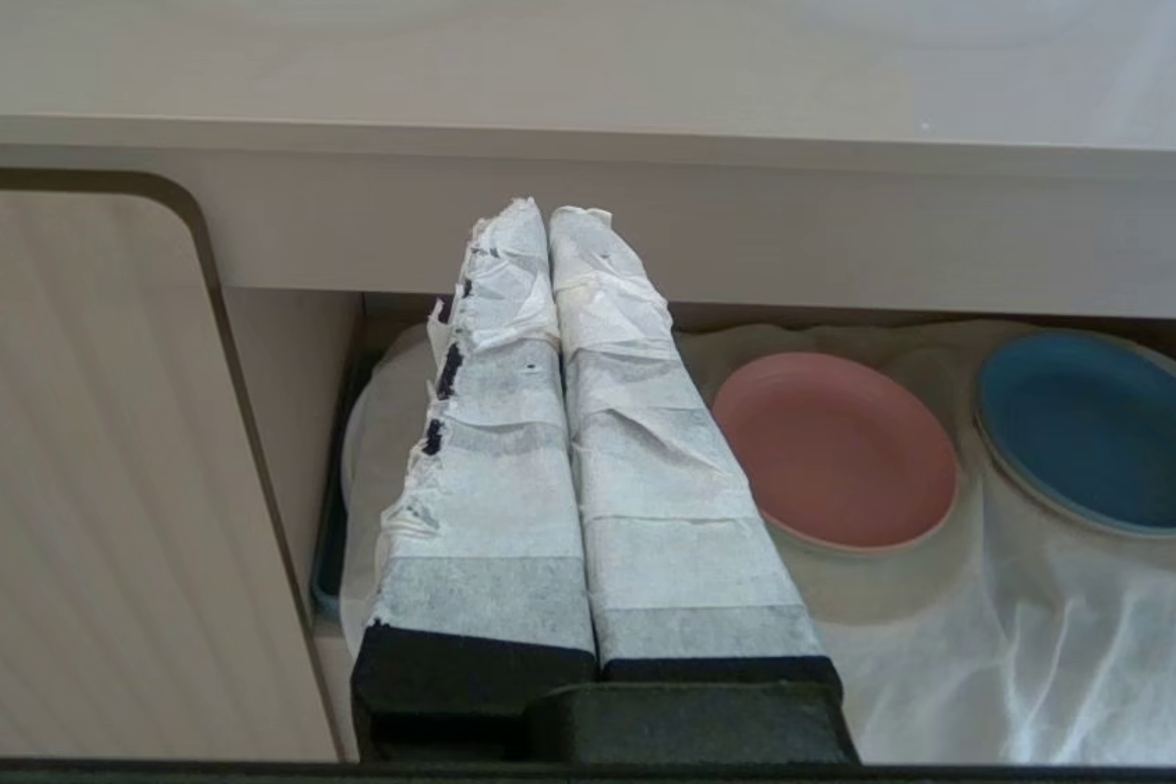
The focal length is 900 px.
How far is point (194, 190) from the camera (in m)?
0.395
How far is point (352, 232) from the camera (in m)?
0.408
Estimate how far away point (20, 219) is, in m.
0.395
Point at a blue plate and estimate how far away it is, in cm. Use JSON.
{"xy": [1102, 430], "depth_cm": 76.1}
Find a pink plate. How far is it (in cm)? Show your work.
Pixel: (832, 451)
Edges: (795, 352), (891, 546)
Apparent size = sqrt((891 - 795)^2 + (546 - 352)^2) = 216 px
Actual size ≈ 18.7 cm
Distance from the camera = focal length * actual size / apparent size = 900 * 18.7 / 216 = 77.9 cm
